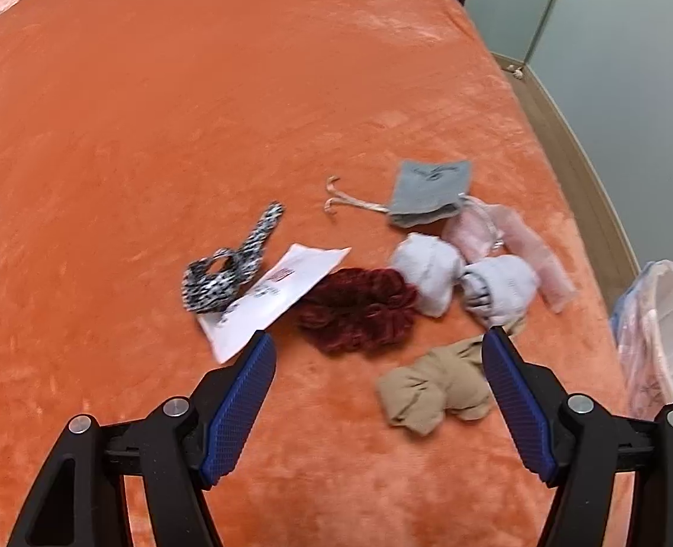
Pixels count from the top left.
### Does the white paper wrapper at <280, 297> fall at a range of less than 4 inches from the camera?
no

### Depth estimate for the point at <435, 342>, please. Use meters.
0.269 meters

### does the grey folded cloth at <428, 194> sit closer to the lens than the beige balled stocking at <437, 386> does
no

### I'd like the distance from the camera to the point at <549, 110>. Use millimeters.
1438 millimeters

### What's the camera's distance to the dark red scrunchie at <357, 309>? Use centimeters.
25.0 centimeters

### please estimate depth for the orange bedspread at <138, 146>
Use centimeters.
32.2 centimeters

